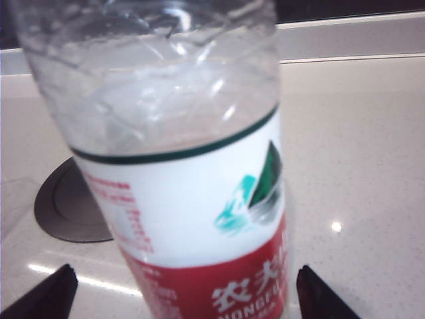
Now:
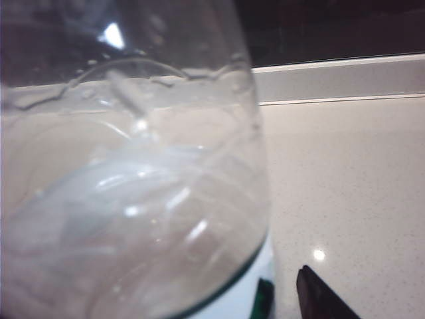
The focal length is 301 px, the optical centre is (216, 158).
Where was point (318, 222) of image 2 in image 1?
[332, 165]
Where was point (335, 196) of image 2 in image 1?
[352, 144]
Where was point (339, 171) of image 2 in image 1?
[358, 122]
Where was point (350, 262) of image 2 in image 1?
[359, 198]
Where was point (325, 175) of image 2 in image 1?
[343, 126]
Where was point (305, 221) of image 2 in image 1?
[320, 165]
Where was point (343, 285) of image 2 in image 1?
[351, 216]
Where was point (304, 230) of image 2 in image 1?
[318, 172]
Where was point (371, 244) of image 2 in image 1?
[382, 184]
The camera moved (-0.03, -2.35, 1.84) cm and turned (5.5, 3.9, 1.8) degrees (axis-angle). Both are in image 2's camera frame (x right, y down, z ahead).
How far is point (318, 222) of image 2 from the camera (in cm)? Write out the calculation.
In image 1: (332, 165)
Lens distortion: small
Corrected for the turn = (332, 165) rotated by (-5.5, -3.9, -1.8) degrees = (310, 190)
Disparity in y = 190 - 222 = -32 px
Pixels from centre = 190 - 158 = 32 px
Depth = (focal length * move down - pixels from centre * move ahead) / disparity = (301 * (-2.35) - 32 * 1.84) / (-32) = (-707.35 - 58.88) / (-32) = -766.23 / (-32) = 23.9 cm
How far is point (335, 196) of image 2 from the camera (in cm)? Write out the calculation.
In image 1: (352, 144)
Lens distortion: small
Corrected for the turn = (352, 144) rotated by (-5.5, -3.9, -1.8) degrees = (328, 169)
Disparity in y = 169 - 196 = -27 px
Pixels from centre = 169 - 158 = 11 px
Depth = (focal length * move down - pixels from centre * move ahead) / disparity = (301 * (-2.35) - 11 * 1.84) / (-27) = (-707.35 - 20.24) / (-27) = -727.59 / (-27) = 26.9 cm
